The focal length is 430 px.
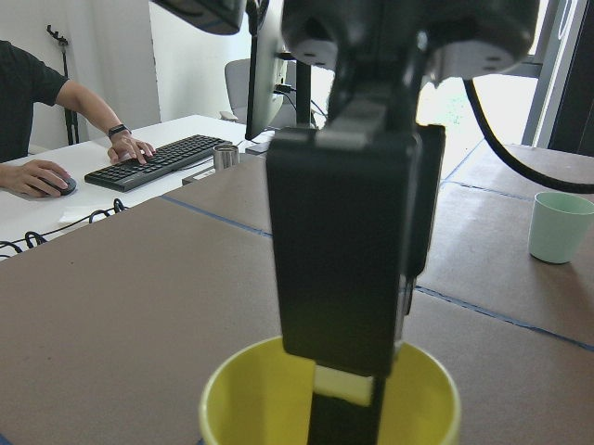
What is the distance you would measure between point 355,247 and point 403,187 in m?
0.023

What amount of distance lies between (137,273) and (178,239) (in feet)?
0.315

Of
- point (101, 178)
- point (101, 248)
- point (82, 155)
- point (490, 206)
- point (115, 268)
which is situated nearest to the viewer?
point (115, 268)

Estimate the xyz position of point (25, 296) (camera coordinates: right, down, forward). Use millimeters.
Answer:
(-315, 83, 498)

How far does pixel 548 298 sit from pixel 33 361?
0.573m

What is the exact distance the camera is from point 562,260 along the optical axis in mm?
599

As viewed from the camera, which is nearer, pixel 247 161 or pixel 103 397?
pixel 103 397

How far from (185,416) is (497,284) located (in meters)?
0.408

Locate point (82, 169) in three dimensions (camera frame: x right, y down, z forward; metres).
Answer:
(-0.554, -0.144, 1.111)

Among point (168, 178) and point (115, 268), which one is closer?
point (115, 268)

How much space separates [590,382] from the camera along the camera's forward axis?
1.341 ft

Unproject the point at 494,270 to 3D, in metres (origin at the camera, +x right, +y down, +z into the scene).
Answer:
(0.266, 0.061, 0.583)

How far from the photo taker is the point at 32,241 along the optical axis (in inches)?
26.29

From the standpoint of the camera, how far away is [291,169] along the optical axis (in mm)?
129

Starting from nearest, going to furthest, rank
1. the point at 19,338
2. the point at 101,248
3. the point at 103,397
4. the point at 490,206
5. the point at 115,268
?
the point at 103,397 < the point at 19,338 < the point at 115,268 < the point at 101,248 < the point at 490,206

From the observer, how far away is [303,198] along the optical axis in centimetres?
13.2

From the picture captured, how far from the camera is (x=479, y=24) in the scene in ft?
0.448

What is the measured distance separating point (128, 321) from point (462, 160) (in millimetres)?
818

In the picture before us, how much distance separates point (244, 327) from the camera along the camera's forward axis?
0.465 metres

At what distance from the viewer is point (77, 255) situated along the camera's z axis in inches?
22.89

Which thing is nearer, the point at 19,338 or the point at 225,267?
the point at 19,338

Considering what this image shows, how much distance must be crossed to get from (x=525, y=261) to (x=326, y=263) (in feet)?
1.857

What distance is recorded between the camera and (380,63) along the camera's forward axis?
5.78 inches
